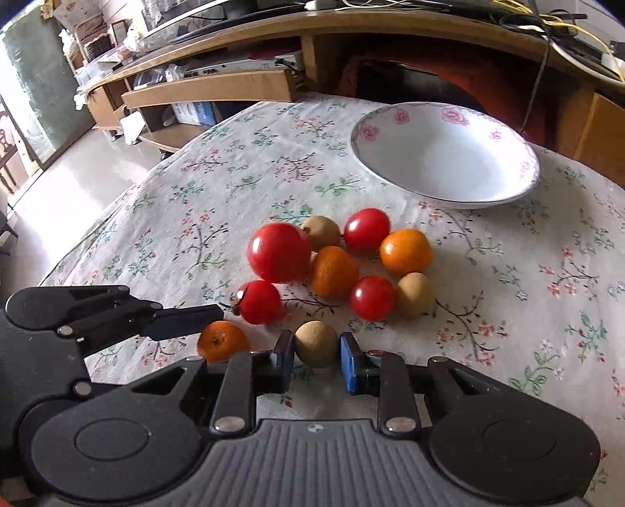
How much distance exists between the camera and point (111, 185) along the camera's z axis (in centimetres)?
119.2

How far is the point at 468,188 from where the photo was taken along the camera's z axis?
22.3cm

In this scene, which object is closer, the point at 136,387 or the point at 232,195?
the point at 136,387

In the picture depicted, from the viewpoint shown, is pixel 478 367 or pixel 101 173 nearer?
pixel 478 367

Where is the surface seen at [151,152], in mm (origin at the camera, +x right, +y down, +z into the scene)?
(-726, -531, 1074)

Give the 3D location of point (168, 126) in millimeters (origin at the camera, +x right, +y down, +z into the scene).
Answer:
(-480, -479, 790)

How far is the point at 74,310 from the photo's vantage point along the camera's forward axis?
0.116 meters

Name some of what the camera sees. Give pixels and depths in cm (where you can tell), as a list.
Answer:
- tiled floor (59, 187)
- tan round fruit (316, 343): 13.0 cm

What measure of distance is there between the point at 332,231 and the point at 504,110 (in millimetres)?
365

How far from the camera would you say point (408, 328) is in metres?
0.171

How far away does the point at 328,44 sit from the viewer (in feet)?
1.173

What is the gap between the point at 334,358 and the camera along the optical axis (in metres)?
0.135

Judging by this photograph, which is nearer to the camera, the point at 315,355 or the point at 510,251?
the point at 315,355

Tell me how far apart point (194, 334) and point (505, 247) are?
0.763 ft

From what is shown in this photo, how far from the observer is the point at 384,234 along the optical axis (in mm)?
191

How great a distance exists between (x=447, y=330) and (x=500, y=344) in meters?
0.038

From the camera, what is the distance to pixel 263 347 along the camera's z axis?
180mm

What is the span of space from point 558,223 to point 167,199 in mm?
389
